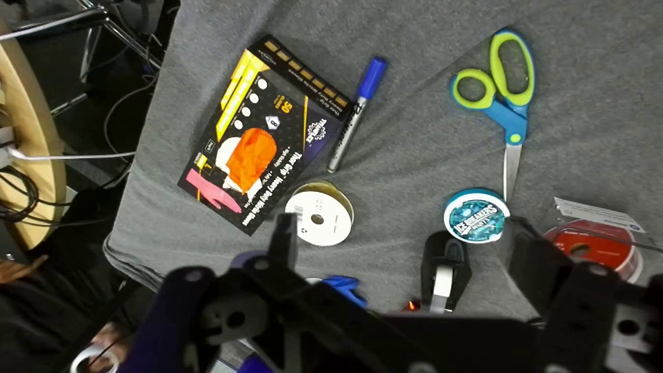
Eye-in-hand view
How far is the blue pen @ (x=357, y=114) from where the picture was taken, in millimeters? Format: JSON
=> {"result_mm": 459}
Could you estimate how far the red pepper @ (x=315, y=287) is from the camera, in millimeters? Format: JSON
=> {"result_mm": null}
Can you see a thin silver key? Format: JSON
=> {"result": false}
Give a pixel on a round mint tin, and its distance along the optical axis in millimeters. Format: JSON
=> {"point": [476, 214], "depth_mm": 491}
